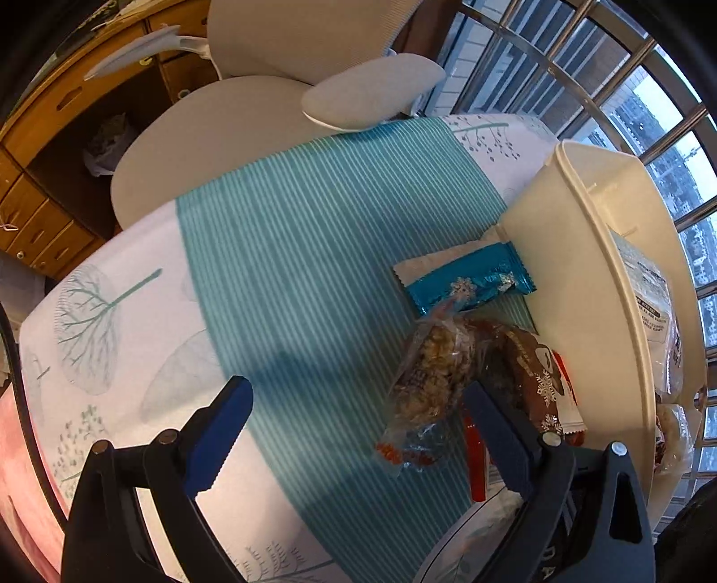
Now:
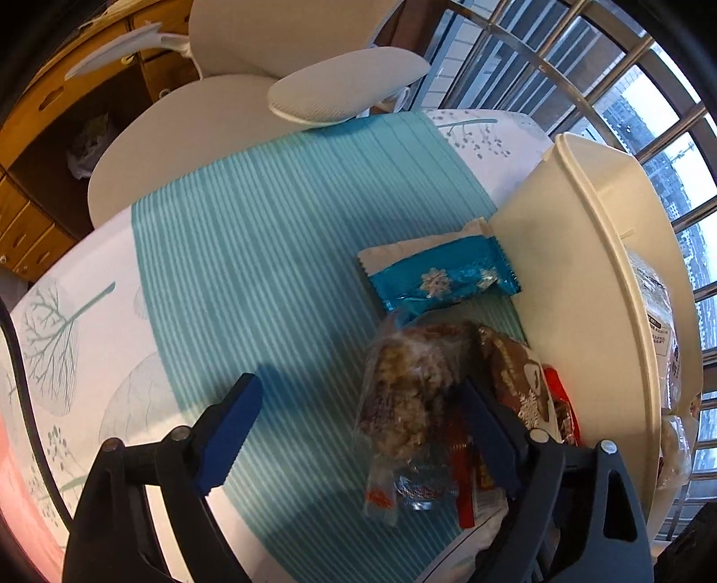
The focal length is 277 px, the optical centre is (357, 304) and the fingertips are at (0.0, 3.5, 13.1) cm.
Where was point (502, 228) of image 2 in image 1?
[514, 229]
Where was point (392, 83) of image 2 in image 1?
[412, 91]
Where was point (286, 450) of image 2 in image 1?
[328, 424]
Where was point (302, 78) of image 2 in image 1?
[330, 87]
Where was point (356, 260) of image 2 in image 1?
[392, 270]
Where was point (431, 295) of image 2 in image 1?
[459, 300]
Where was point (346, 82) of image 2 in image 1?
[371, 91]
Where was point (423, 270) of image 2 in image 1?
[451, 279]
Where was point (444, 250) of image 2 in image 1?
[469, 260]
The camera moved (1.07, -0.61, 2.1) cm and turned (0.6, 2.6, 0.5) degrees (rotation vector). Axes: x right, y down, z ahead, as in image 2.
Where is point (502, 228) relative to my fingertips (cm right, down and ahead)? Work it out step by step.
Same point in image 1: (514, 229)
Lens distortion: too large to triangulate
Depth ≈ 13.7 cm
Right of the camera ≈ 8.2 cm
Down from the camera ≈ -4.3 cm
From the fingertips = (right, down, depth) - fingertips = (8.2, -4.3, 13.7) - (0.0, 3.5, 13.1) = (8.2, -7.8, 0.6) cm
Would closing now pinch that exact spot? no
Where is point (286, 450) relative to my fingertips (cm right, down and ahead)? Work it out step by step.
Same point in image 1: (328, 424)
Lens distortion: too large to triangulate
Depth ≈ 11.3 cm
Right of the camera ≈ -3.3 cm
Down from the camera ≈ 6.8 cm
From the fingertips = (right, down, depth) - fingertips = (-3.3, 6.8, 11.3) - (0.0, 3.5, 13.1) = (-3.3, 3.3, -1.8) cm
Would closing now pinch that exact spot? no
